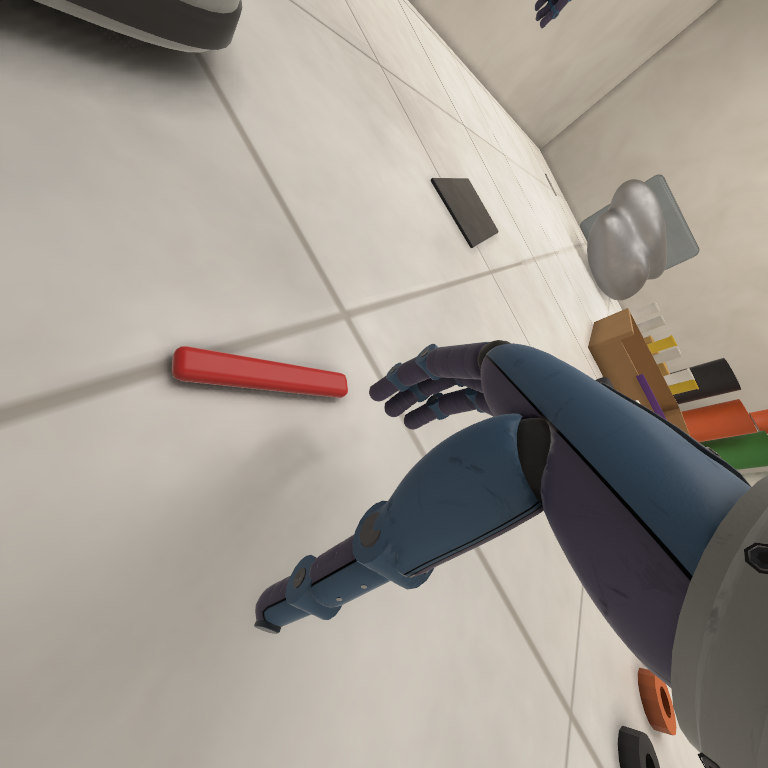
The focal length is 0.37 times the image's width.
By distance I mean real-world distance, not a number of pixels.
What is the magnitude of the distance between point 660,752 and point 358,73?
3.930 feet

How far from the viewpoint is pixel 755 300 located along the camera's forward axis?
106.15 inches

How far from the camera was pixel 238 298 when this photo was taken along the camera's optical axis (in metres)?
0.245

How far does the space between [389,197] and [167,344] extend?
1.360 ft

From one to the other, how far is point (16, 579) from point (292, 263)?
0.265m

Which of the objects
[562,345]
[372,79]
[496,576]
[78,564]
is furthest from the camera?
[562,345]

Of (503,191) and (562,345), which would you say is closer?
(562,345)

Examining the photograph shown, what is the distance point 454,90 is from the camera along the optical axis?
1.152 m

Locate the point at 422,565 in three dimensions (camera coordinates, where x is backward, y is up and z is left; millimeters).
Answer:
(-93, -53, -11)

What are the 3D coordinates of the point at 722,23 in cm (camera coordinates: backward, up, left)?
(-230.6, 264.0, -247.9)

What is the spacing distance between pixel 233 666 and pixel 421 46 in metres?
1.531

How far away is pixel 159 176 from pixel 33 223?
0.094m

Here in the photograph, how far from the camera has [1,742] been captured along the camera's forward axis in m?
0.115

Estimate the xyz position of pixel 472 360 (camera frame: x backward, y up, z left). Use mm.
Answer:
(-140, 10, -39)

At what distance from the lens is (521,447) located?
0.081 metres

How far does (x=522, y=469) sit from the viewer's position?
8.0cm

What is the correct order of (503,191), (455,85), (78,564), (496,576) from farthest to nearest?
(455,85) → (503,191) → (496,576) → (78,564)

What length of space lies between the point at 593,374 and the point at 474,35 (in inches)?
64.34

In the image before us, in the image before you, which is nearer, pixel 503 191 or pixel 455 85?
pixel 503 191

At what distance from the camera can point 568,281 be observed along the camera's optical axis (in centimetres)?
142.6

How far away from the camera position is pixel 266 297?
26.3 centimetres

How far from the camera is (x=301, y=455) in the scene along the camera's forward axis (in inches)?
9.26

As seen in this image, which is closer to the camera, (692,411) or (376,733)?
(376,733)
